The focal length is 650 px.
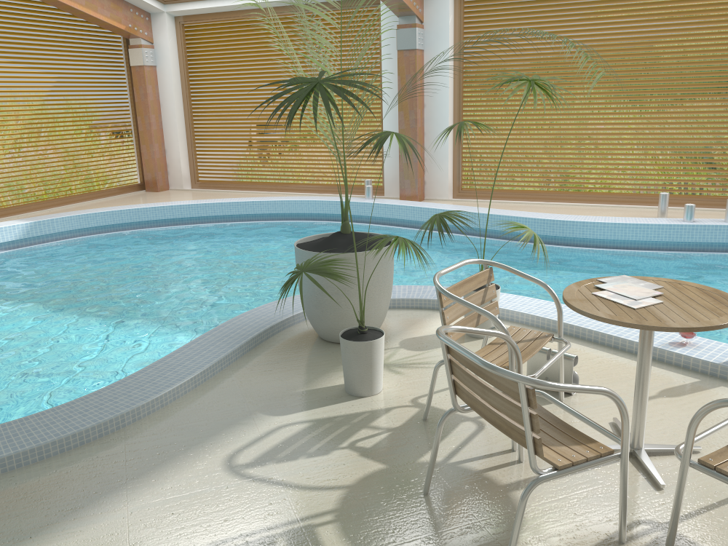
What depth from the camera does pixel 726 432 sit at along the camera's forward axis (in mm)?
3016

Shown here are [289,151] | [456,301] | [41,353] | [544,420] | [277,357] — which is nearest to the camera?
[544,420]

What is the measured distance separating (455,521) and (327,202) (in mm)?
7591

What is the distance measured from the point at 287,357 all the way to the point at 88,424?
4.22ft

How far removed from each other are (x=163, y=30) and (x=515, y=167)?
21.2 ft

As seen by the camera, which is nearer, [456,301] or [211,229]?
[456,301]

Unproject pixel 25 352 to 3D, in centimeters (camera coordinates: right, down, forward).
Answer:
(-260, 61, 497)

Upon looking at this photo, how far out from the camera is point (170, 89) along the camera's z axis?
11.4 metres

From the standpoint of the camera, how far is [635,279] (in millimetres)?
2949

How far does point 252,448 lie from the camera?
3.01 meters

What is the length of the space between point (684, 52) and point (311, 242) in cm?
667

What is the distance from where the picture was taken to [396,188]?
10.1 metres

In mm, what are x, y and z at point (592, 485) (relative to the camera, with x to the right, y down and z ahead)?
(937, 871, 2648)

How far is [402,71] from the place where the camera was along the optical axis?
9.30 meters

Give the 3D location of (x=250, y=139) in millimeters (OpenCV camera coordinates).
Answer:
(-2034, -2386, 11534)

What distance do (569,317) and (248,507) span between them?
2.66m

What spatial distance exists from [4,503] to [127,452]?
528mm

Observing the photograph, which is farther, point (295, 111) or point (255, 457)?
point (255, 457)

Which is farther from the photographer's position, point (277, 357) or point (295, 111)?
point (277, 357)

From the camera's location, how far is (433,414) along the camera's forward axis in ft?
10.7

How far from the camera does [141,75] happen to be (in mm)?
11212

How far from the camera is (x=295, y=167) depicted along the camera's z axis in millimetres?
11296

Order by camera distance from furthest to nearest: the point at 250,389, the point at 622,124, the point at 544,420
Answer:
the point at 622,124, the point at 250,389, the point at 544,420
